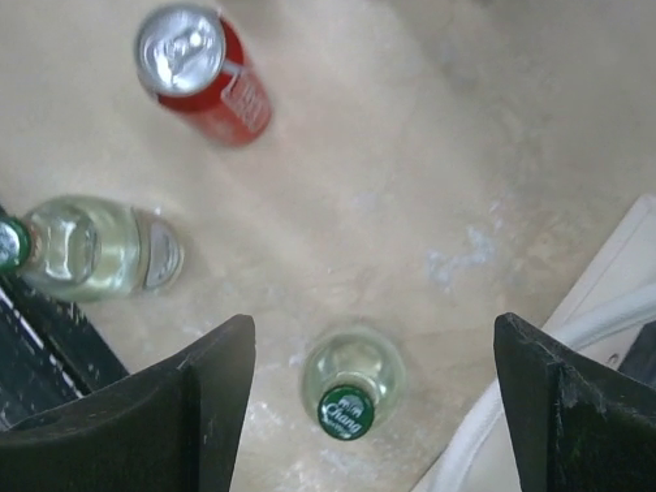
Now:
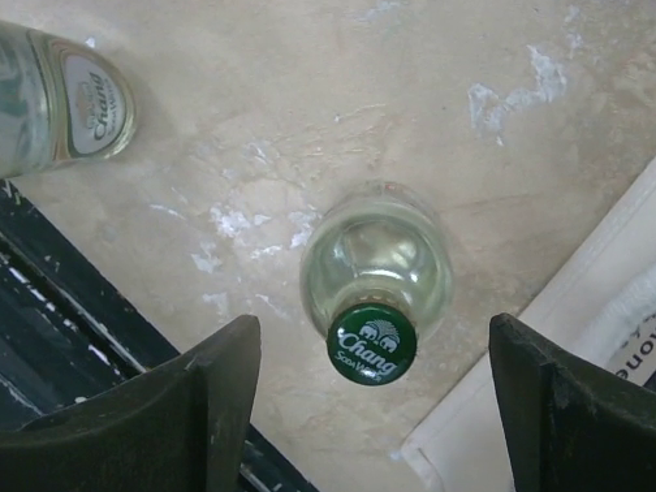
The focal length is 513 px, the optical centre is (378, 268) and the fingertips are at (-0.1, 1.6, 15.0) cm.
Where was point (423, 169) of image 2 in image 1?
[391, 308]
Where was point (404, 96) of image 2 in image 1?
[378, 256]
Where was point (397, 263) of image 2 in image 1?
[367, 368]
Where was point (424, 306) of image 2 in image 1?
[387, 399]
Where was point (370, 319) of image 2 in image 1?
[345, 394]
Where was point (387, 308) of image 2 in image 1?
[358, 389]
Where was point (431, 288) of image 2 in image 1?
[392, 388]
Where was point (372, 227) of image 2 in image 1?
[351, 346]
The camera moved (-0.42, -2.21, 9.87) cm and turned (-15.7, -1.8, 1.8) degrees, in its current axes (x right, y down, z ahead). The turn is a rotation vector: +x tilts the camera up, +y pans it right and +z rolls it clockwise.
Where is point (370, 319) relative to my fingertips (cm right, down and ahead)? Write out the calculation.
In image 1: (345, 394)
Lens distortion: small
Without the rotation = (345, 394) rotated by (15.7, 1.8, -1.8) degrees = (364, 252)
Shift in y = 252 − 319 = -67 px
Pixels from centre = 252 − 268 = -16 px
Depth = (focal length × move down − pixels from centre × move ahead) ÷ shift = (513 × (-2.21) − (-16) × 9.87) ÷ (-67) = (-1133.73 − (-157.92)) ÷ (-67) = -975.81 ÷ (-67) = 14.6 cm
Right of the camera = (x − centre x) × depth ÷ focal length = (370 − 378) × 14.6 ÷ 513 = -0.2 cm
Down from the camera = (y − centre y) × depth ÷ focal length = (319 − 268) × 14.6 ÷ 513 = 1.5 cm
From the fingertips = (right, down, depth) − fingertips = (-0.2, 1.5, 14.6) − (-0.1, 1.6, 15.0) = (-0.1, -0.1, -0.4) cm
Between the fingers? yes
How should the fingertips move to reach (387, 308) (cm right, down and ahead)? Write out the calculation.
In image 1: (358, 389)
Lens distortion: small
Without the rotation = (358, 389) rotated by (15.7, 1.8, -1.8) degrees = (376, 247)
Shift in y = 247 − 308 = -61 px
Pixels from centre = 247 − 268 = -21 px
Depth = (focal length × move down − pixels from centre × move ahead) ÷ shift = (513 × (-2.21) − (-21) × 9.87) ÷ (-61) = (-1133.73 − (-207.27)) ÷ (-61) = -926.46 ÷ (-61) = 15.2 cm
Right of the camera = (x − centre x) × depth ÷ focal length = (387 − 378) × 15.2 ÷ 513 = 0.3 cm
Down from the camera = (y − centre y) × depth ÷ focal length = (308 − 268) × 15.2 ÷ 513 = 1.2 cm
From the fingertips = (right, down, depth) − fingertips = (0.3, 1.2, 15.2) − (-0.1, 1.6, 15.0) = (0.4, -0.4, 0.2) cm
Between the fingers? yes
